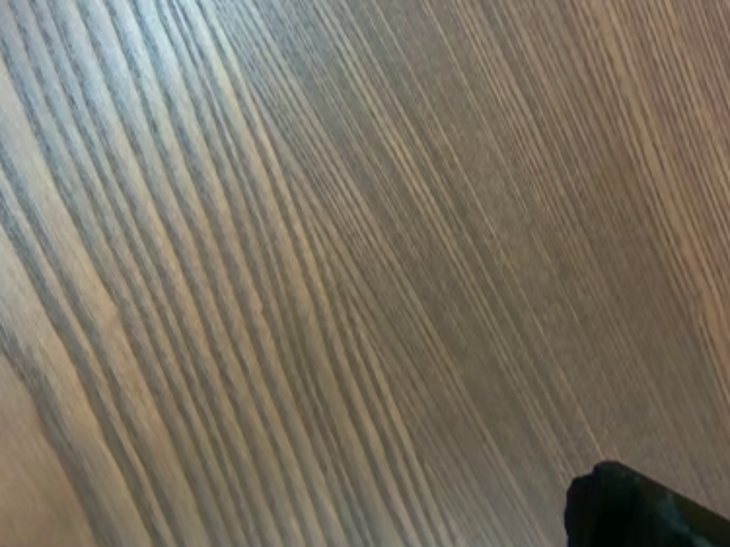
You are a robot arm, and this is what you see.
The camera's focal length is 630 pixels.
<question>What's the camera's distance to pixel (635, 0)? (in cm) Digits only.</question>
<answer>24.5</answer>
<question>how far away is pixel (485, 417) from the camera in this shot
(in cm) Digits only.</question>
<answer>24.0</answer>
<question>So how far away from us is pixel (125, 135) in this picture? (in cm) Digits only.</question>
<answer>19.7</answer>
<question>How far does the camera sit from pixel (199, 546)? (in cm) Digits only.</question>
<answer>21.4</answer>
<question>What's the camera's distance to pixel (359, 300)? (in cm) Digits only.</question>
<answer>22.3</answer>
